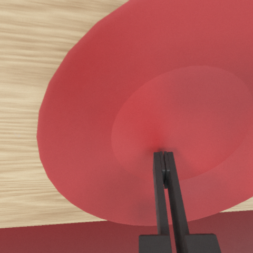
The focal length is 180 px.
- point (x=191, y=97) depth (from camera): 117 mm
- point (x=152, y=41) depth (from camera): 85 mm
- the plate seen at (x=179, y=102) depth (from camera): 119 mm
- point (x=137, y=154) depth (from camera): 144 mm
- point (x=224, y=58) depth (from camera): 101 mm
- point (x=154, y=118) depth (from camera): 125 mm
